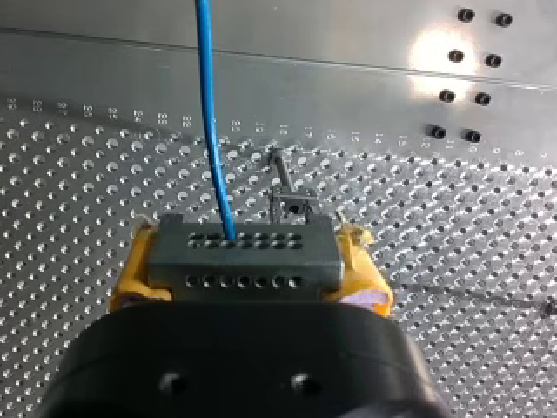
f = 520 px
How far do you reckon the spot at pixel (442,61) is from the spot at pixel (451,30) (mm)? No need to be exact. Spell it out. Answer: Twenty-four millimetres
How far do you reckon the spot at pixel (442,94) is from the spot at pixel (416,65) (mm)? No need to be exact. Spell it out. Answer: Thirty-five millimetres
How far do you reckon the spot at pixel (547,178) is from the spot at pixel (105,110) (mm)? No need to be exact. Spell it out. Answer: Three hundred ninety-three millimetres
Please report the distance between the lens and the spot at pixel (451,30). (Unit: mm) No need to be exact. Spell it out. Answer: Four hundred thirty-seven millimetres
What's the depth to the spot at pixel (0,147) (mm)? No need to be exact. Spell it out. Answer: Four hundred forty-eight millimetres
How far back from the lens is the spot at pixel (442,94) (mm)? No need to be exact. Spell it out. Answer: Four hundred fifty-five millimetres
